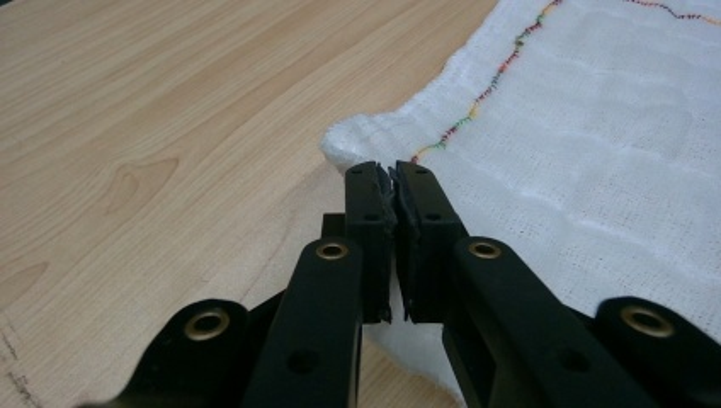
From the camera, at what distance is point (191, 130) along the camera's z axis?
0.183 m

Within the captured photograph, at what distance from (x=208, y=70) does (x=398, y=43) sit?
0.355 feet

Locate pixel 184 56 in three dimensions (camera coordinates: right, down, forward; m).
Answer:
(-0.100, -0.084, 0.208)

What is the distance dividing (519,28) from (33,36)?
28.7cm

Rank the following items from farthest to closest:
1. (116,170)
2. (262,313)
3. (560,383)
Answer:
(116,170) → (262,313) → (560,383)

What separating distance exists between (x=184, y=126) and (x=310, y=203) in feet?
0.260

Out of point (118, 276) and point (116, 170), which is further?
point (116, 170)

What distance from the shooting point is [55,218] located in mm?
160

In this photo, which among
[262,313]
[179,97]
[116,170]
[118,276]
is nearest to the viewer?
[262,313]

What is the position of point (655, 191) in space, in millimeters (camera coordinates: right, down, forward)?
(128, -6, 159)

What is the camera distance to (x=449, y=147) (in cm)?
17.4

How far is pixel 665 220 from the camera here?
6.03 inches

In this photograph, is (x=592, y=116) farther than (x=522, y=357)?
Yes

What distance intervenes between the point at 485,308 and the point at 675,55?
0.756 feet

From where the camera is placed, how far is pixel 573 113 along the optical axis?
0.183 metres

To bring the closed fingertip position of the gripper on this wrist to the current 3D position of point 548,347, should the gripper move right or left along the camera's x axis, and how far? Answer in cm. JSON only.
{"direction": "right", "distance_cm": 2.2}

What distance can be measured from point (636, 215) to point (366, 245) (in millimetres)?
134

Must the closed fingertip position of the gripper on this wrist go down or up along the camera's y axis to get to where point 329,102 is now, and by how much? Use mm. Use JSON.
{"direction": "up", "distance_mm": 48}

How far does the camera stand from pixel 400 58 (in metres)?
0.206

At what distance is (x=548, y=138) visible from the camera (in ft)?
0.576

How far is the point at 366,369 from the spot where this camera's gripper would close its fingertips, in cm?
6.3

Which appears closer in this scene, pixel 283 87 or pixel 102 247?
pixel 102 247

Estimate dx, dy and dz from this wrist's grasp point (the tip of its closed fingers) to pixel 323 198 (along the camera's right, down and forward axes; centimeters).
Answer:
(-2.1, 0.2, 5.6)

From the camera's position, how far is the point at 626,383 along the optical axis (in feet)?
0.154

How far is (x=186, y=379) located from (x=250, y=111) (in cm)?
15.9

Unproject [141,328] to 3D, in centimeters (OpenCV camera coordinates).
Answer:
(-8.2, 4.7, 13.7)

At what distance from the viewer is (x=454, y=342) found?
7.6 cm
